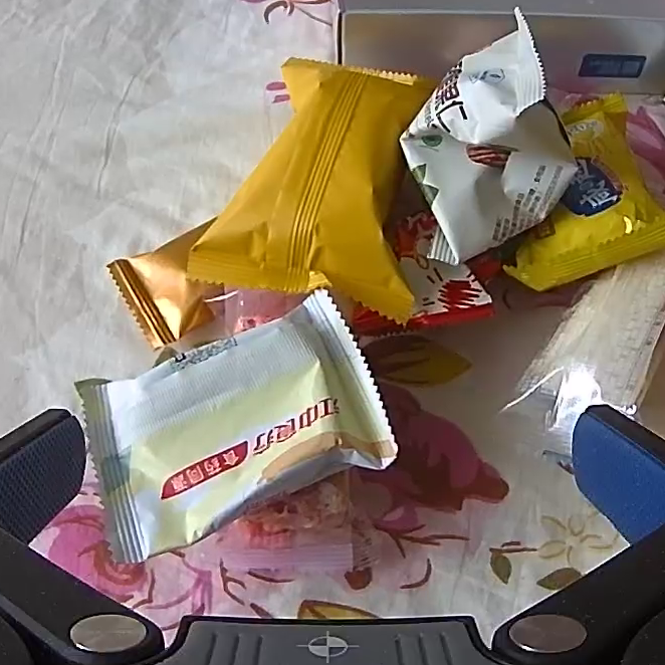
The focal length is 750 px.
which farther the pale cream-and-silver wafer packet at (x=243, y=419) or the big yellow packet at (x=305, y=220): big yellow packet
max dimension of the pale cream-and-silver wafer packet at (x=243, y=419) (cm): 8.7
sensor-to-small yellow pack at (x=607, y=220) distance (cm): 25.0
